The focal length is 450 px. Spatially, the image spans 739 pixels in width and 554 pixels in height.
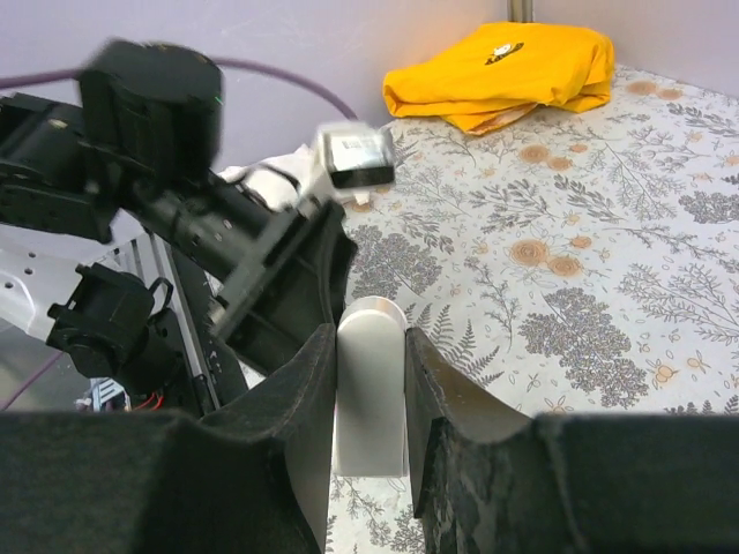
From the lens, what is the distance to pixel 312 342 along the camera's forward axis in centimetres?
12.6

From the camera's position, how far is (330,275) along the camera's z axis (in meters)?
0.31

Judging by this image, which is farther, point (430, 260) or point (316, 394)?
point (430, 260)

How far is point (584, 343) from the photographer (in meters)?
0.41

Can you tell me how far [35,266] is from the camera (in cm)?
38.5

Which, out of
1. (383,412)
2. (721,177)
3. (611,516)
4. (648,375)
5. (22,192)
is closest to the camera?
(611,516)

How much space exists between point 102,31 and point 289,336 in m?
0.53

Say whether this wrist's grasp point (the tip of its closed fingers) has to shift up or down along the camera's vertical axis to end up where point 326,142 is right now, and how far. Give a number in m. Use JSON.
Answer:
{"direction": "up", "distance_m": 0.103}

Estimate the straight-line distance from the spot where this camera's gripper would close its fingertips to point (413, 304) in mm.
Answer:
346

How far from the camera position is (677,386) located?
36.7 cm

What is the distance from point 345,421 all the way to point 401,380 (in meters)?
0.02

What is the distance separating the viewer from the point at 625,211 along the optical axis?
50.0 cm

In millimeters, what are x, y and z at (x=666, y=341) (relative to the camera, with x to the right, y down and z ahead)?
(257, 52, 393)

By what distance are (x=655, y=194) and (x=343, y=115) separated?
0.48 meters

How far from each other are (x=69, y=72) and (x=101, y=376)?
0.39 m

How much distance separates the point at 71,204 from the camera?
0.868ft

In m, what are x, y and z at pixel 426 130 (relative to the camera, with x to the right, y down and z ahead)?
(0.084, -0.238, 0.712)

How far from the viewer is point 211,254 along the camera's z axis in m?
0.27

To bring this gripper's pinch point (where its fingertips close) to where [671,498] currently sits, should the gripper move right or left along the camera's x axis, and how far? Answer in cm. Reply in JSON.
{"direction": "right", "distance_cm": 2.0}

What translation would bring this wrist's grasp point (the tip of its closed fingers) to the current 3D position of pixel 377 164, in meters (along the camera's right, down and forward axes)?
(0.003, -0.091, 0.128)

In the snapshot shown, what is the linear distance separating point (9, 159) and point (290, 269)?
0.17 metres

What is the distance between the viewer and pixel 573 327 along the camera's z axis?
1.396ft

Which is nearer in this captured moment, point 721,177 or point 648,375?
point 648,375

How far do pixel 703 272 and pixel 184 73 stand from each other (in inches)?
18.41

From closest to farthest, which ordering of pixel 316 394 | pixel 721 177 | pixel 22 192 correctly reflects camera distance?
pixel 316 394
pixel 22 192
pixel 721 177

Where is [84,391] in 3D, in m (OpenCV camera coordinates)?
(-0.342, 0.130, 0.530)
